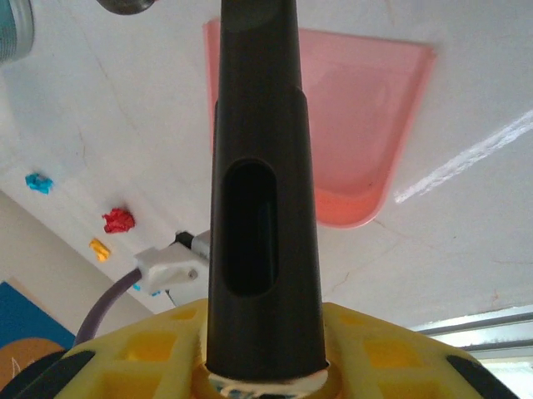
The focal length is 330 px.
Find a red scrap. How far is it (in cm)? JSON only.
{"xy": [119, 219], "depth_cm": 46.6}
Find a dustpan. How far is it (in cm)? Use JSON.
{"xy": [363, 82], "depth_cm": 19.8}
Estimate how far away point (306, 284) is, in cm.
6.9
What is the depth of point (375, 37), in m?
0.179
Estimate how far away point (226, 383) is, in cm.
6.5
